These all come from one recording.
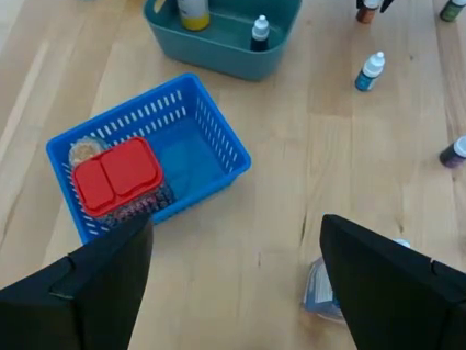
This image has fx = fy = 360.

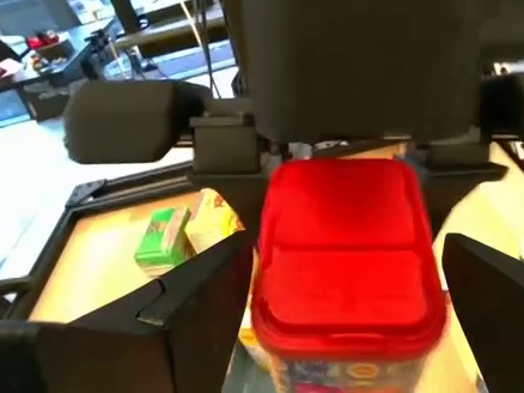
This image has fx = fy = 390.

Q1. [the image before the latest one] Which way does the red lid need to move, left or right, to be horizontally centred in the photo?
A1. right

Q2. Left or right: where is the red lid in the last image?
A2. right

